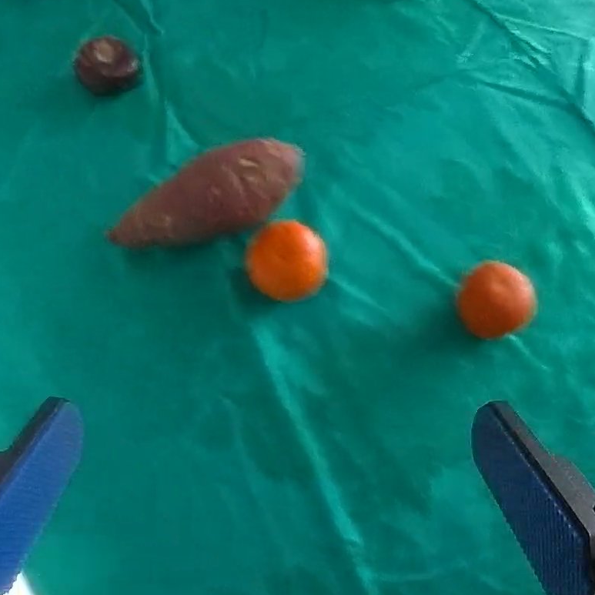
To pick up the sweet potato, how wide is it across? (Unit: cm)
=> Probably around 3.6cm.
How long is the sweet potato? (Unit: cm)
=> It comes to about 9.1cm.
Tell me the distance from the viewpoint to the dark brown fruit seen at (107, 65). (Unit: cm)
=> 26.4cm from the camera.
